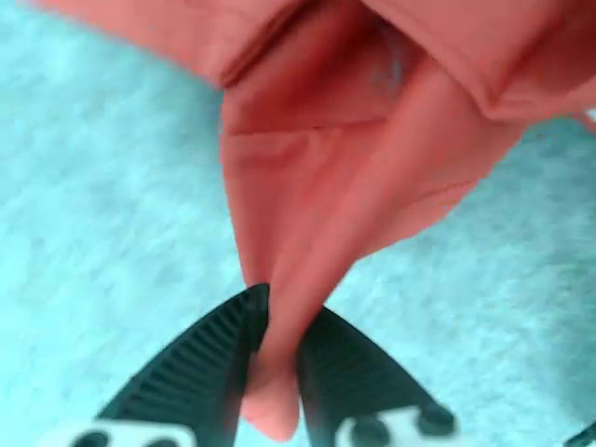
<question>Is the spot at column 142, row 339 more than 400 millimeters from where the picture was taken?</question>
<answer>no</answer>
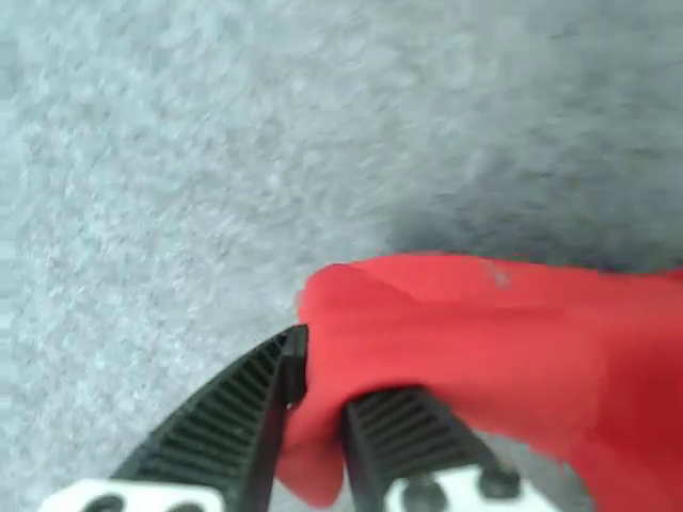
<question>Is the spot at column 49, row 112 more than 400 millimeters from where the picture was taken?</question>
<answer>no</answer>
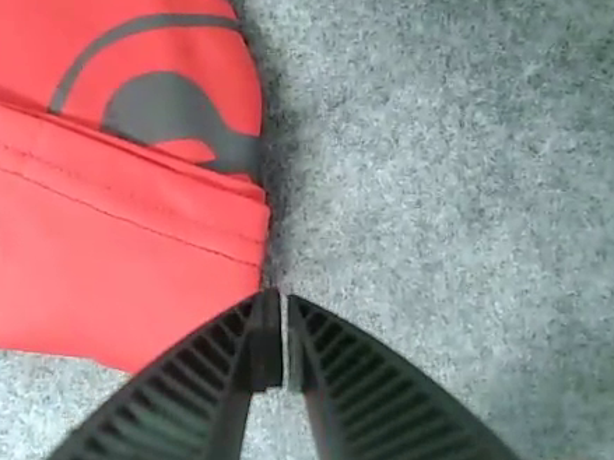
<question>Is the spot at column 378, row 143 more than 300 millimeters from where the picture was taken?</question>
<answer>no</answer>
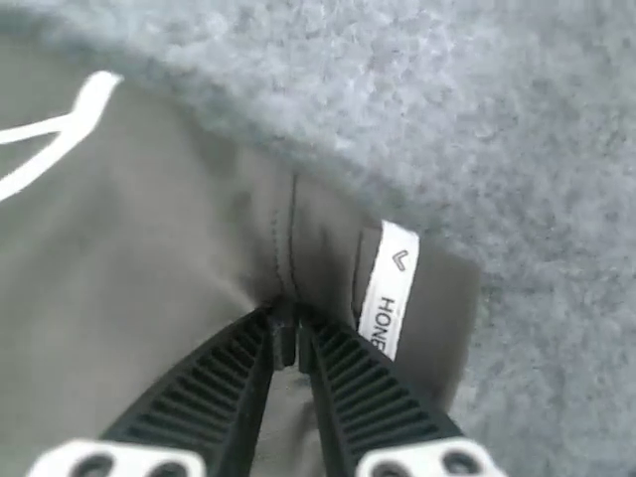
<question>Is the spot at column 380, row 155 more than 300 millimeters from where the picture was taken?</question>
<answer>no</answer>
